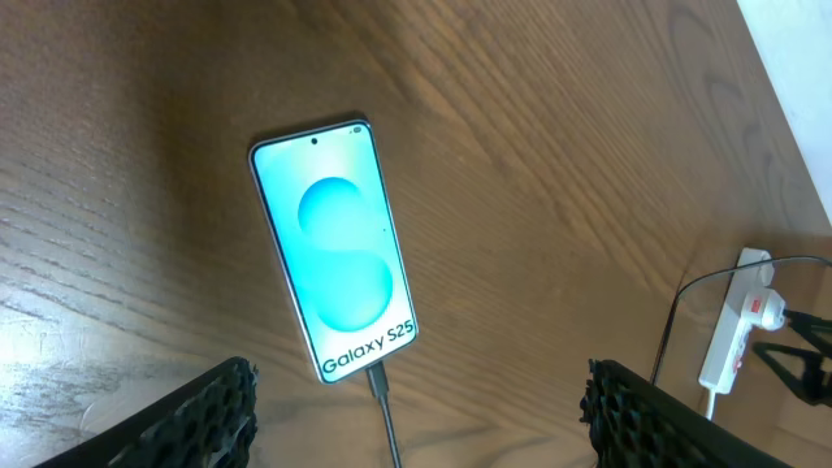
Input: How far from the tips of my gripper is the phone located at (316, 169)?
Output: 157 millimeters
